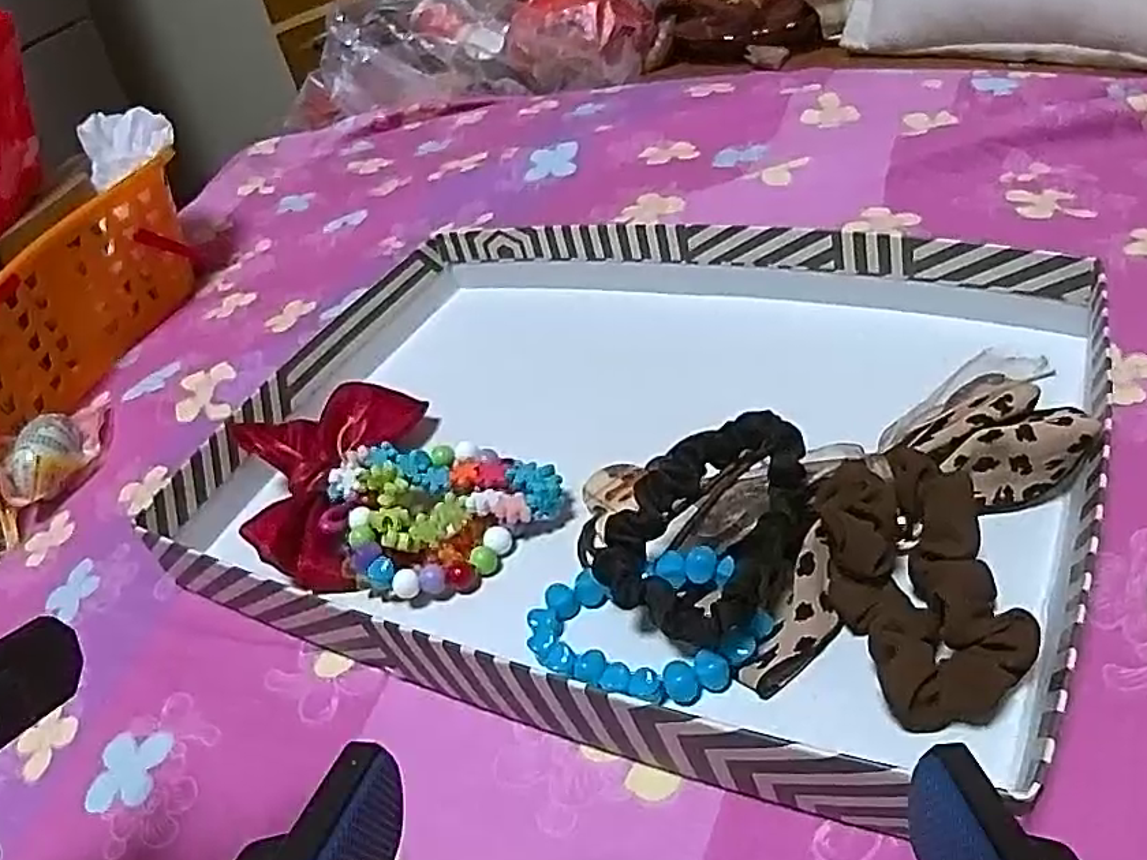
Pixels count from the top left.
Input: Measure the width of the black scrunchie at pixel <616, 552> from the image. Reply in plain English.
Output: The black scrunchie at pixel <616, 552>: about 0.070 meters.
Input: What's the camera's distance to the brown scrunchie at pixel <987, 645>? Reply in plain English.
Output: Close to 0.195 meters.
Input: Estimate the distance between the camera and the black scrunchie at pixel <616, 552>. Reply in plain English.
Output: Somewhere near 0.242 meters.
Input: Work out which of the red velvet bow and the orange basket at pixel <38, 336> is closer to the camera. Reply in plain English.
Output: The red velvet bow is the nearer one.
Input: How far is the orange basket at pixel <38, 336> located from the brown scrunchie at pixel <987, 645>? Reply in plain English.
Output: Close to 0.588 meters.
